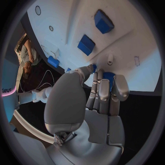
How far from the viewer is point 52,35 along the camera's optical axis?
7.9 cm

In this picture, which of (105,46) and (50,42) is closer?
(105,46)

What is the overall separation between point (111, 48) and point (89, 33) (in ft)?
0.135

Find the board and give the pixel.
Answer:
(137, 41)

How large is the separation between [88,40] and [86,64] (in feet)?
0.257

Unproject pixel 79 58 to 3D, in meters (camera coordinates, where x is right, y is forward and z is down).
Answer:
(-0.011, 0.122, -0.054)

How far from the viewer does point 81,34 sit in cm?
5.9

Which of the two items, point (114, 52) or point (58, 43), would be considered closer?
point (114, 52)

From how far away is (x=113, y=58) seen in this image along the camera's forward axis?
71 millimetres

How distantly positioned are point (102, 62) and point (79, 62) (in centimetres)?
7.3

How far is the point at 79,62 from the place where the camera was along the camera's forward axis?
0.144 metres

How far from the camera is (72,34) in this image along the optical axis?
71 millimetres

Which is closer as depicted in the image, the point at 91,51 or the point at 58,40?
the point at 91,51

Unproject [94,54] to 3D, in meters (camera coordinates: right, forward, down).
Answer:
(0.021, 0.084, -0.044)

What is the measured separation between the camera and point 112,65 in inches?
3.59

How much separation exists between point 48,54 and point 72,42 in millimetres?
158

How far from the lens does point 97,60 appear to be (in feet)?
0.341

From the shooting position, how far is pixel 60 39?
0.268 ft
